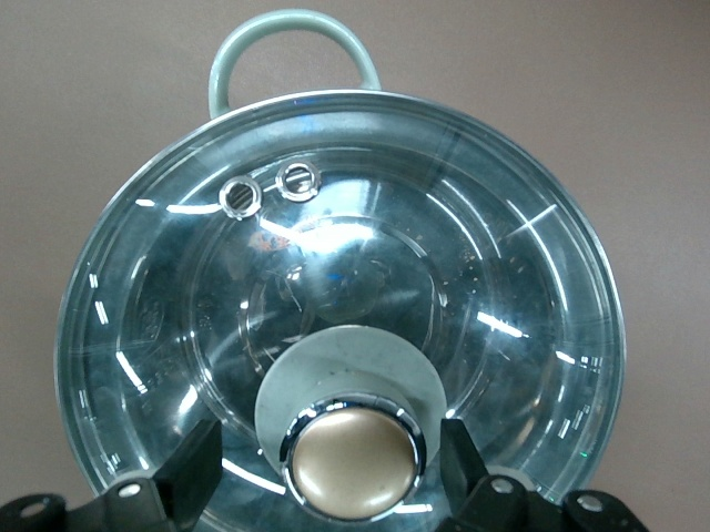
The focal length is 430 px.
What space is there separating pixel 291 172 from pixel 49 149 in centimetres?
21.3

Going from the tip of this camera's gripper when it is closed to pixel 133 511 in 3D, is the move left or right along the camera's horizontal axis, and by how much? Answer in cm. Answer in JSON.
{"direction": "left", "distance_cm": 4.2}

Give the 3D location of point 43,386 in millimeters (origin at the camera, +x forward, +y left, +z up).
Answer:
(317, 234, -86)

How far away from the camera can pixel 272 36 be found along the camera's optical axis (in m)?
0.282

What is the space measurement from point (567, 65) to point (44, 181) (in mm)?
368

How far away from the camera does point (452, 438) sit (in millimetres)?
136

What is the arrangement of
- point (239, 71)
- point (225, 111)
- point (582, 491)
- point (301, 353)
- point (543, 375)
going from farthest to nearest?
point (239, 71) > point (543, 375) > point (225, 111) > point (301, 353) > point (582, 491)

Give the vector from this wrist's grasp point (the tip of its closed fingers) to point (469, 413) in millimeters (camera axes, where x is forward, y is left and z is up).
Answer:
(61, -69, -13)

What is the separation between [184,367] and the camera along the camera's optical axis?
0.216 metres

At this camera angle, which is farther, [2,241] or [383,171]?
[2,241]

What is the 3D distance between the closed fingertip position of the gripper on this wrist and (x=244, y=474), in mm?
89

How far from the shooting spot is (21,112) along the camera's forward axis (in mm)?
282

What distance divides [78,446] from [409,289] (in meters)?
0.167

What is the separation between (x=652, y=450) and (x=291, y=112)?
39.4 centimetres

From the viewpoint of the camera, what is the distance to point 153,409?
207 millimetres

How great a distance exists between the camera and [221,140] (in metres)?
0.162

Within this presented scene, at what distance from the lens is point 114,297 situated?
18.3cm

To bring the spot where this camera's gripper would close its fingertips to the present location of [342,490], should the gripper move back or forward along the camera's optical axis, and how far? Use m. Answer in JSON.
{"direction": "back", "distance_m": 0.036}

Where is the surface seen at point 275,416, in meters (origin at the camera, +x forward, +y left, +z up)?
(0.146, 0.028, -0.050)

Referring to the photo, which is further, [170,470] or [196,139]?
[196,139]

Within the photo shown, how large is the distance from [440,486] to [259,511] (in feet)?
0.305

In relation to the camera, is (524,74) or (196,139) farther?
(524,74)

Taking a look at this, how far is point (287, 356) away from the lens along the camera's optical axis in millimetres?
146

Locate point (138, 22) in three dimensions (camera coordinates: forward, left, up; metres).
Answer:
(0.276, 0.143, 0.161)

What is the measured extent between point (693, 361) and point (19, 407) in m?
0.525

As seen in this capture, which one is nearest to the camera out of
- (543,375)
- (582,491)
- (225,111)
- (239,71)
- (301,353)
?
(582,491)

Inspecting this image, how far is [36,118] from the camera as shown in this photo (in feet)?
0.927
